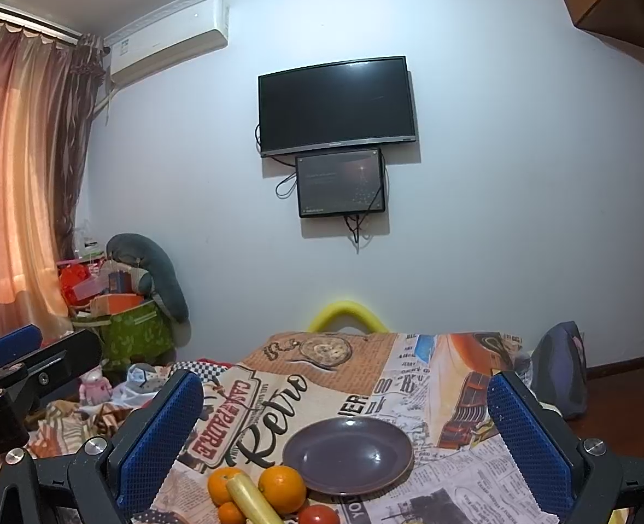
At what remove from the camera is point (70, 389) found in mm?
867

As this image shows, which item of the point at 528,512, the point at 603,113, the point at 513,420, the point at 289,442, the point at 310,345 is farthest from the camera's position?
the point at 603,113

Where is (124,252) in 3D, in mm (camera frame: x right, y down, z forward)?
(-1098, -63, 1650)

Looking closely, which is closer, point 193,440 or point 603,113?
point 193,440

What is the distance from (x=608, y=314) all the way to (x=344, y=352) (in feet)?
5.191

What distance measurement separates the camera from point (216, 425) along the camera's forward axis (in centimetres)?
53.2

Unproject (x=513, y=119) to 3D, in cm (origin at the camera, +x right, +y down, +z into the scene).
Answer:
(91.1, -70.7, 134.4)

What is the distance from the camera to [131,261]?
1638mm

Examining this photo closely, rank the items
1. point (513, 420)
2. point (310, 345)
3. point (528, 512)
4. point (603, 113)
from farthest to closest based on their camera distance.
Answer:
point (603, 113)
point (310, 345)
point (528, 512)
point (513, 420)

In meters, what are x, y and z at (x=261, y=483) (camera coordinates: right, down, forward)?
(-0.080, 0.274, 0.353)

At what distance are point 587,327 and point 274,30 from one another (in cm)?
233.7

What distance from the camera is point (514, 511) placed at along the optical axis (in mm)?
279

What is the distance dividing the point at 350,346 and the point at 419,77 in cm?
131.3

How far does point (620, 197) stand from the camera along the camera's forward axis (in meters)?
1.245

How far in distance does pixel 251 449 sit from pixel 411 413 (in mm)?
289

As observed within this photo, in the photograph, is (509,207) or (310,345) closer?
(310,345)

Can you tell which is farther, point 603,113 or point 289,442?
point 603,113

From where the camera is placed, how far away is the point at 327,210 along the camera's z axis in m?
1.507

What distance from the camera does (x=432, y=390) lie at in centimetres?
61.7

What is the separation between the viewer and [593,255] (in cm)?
132.2

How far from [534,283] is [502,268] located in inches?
7.73

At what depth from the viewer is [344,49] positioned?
4.837 feet

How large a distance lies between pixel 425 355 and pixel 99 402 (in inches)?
40.60
